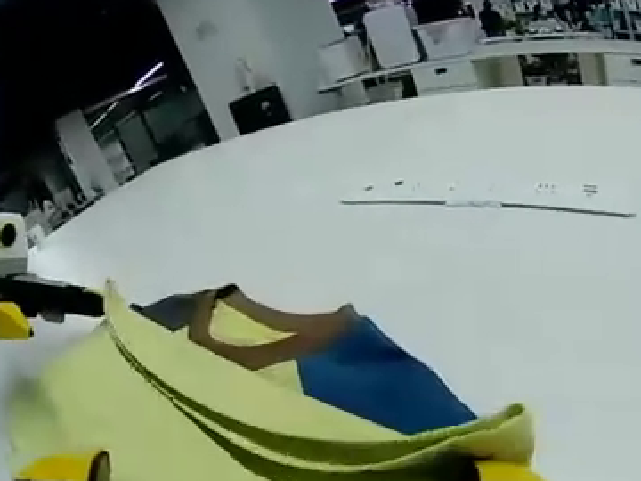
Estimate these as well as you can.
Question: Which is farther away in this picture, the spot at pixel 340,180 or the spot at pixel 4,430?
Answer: the spot at pixel 340,180

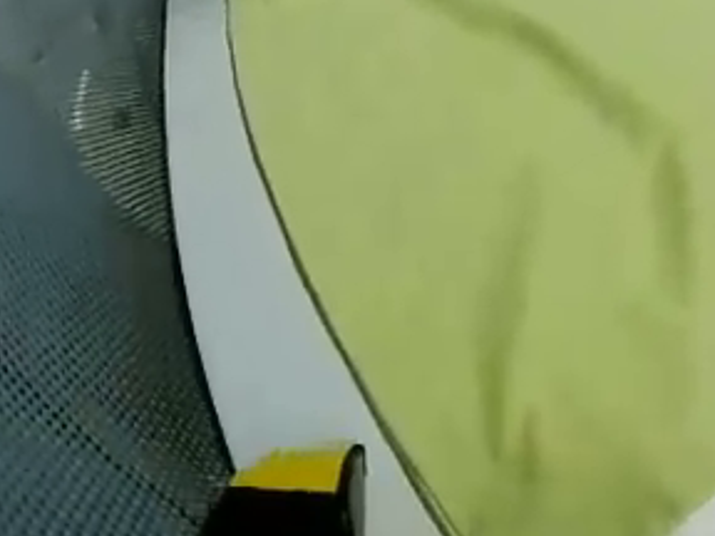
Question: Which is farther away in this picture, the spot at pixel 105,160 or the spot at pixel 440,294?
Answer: the spot at pixel 105,160

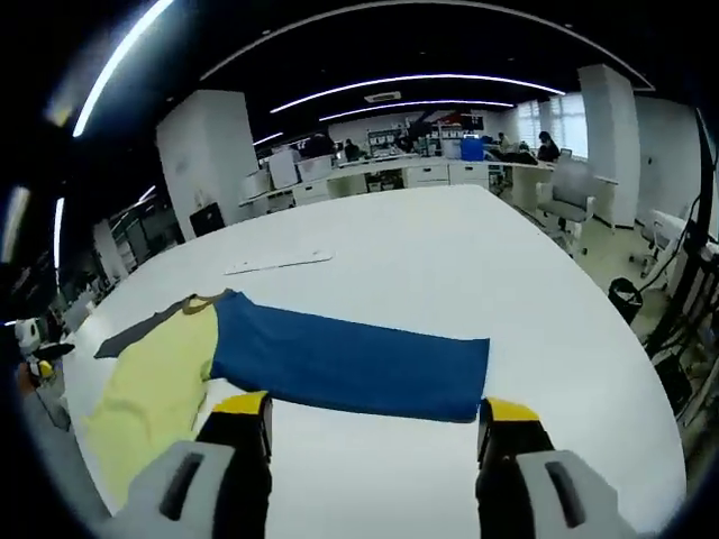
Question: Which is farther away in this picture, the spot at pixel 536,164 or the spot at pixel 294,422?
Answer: the spot at pixel 536,164

